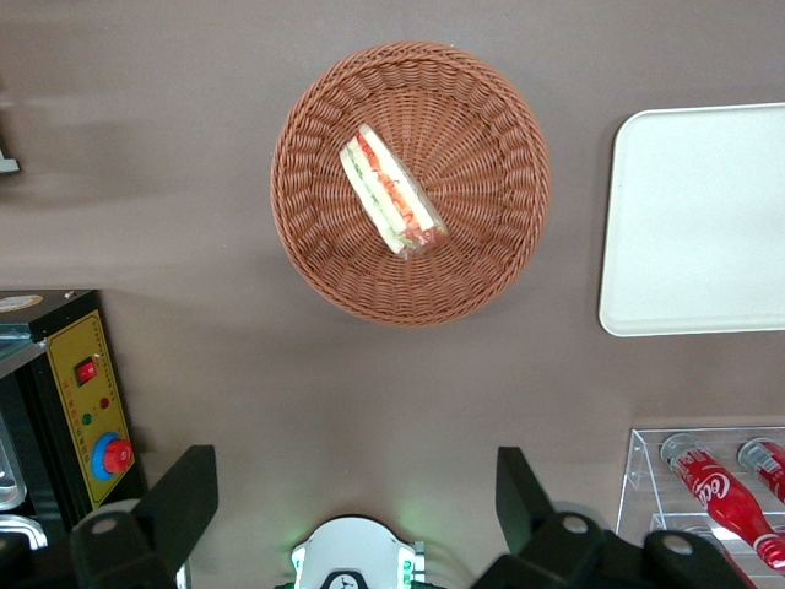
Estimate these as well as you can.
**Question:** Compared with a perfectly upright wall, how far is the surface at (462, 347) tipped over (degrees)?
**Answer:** 90°

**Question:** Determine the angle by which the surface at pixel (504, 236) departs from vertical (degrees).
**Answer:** 33°

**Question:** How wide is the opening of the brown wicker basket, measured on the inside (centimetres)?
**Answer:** 27 centimeters

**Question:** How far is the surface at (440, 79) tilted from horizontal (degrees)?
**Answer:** 64°

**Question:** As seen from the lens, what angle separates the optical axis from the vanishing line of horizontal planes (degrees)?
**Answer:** 71°

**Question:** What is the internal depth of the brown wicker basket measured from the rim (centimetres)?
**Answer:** 4 centimeters

